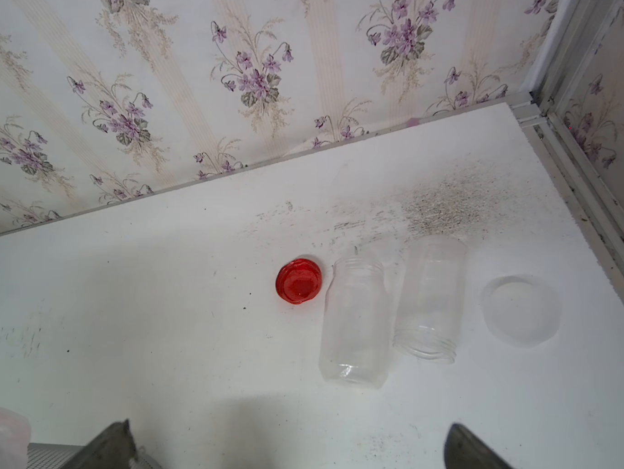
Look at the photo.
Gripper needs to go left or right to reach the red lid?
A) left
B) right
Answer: B)
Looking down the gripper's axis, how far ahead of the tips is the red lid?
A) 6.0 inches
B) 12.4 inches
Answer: B)
